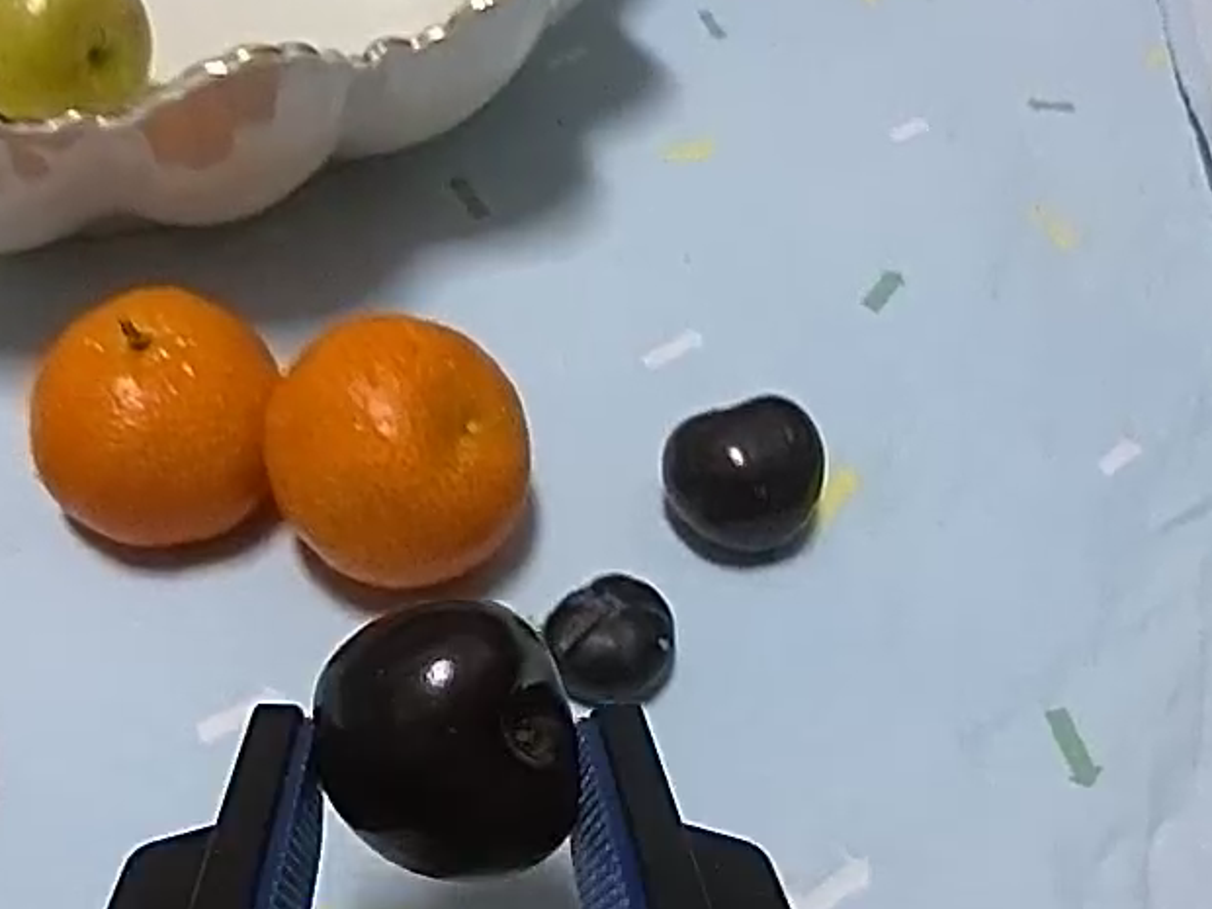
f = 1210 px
1. If the smaller dark fruit located at (745, 474) were stacked directly on top of the green fruit located at (51, 42), which way would the smaller dark fruit located at (745, 474) have to shift sideways in the image: left or right? Format: JSON
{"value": "left"}
2. A robot must reject the incorrect claim about distance to the camera. Which does it reject: the small dark fruit located at (442, 739) is nearer or the green fruit located at (51, 42) is nearer? Format: JSON
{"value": "the green fruit is nearer"}
3. If someone meant to list the smaller dark fruit located at (745, 474) and the small dark fruit located at (442, 739) from left to right but mistakenly went right to left, which would they name first, the smaller dark fruit located at (745, 474) or the small dark fruit located at (442, 739)? Format: JSON
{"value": "the smaller dark fruit"}
4. To grab the small dark fruit located at (442, 739) from the side while staying clear of the green fruit located at (51, 42), approach from its left or right side, camera's view? Format: JSON
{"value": "right"}
